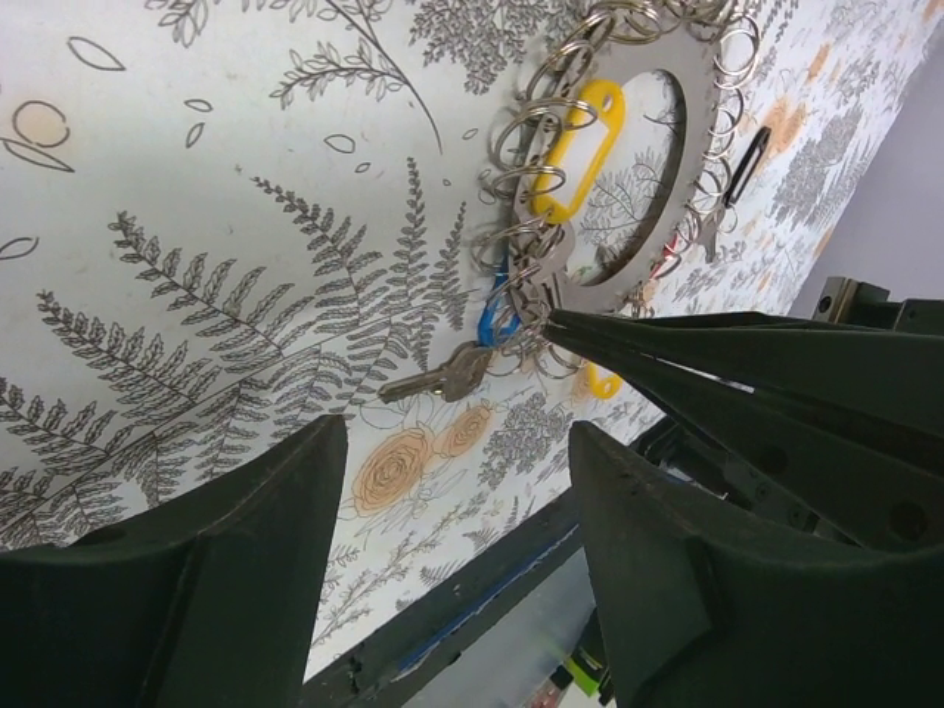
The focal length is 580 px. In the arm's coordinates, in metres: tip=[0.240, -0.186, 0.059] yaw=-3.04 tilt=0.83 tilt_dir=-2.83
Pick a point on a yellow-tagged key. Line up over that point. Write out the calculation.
Yellow-tagged key: at (581, 148)
Spot straight below the gripper: (349, 353)
Gap right in the image ≈ 0.093 m
Gap up in the image ≈ 0.039 m
Image right, in the arm's axes = (cos(yaw), sin(yaw)) = (cos(-3.04), sin(-3.04)) = (-0.995, -0.101)
Image up, in the arm's axes = (-sin(yaw), cos(yaw)) = (0.101, -0.995)
Move = gap right * image right + gap up * image up = 0.093 * (-0.995, -0.101) + 0.039 * (0.101, -0.995) = (-0.089, -0.048) m
New position = tip + move = (0.240, -0.186) + (-0.089, -0.048) = (0.151, -0.234) m
Distance to move = sqrt((-0.089)^2 + (-0.048)^2) = 0.101 m
Lined up before moving (within 0.02 m)? 0.101 >= 0.02, so no
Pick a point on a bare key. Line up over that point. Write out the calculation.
Bare key: at (460, 375)
Spot straight below the gripper: (349, 353)
Gap right in the image ≈ 0.046 m
Gap up in the image ≈ -0.039 m
Image right, in the arm's axes = (cos(yaw), sin(yaw)) = (cos(-3.04), sin(-3.04)) = (-0.995, -0.101)
Image up, in the arm's axes = (-sin(yaw), cos(yaw)) = (0.101, -0.995)
Move = gap right * image right + gap up * image up = 0.046 * (-0.995, -0.101) + (-0.039) * (0.101, -0.995) = (-0.050, 0.034) m
New position = tip + move = (0.240, -0.186) + (-0.050, 0.034) = (0.190, -0.152) m
Distance to move = sqrt((-0.050)^2 + 0.034^2) = 0.060 m
Lined up before moving (within 0.02 m)? 0.060 >= 0.02, so no
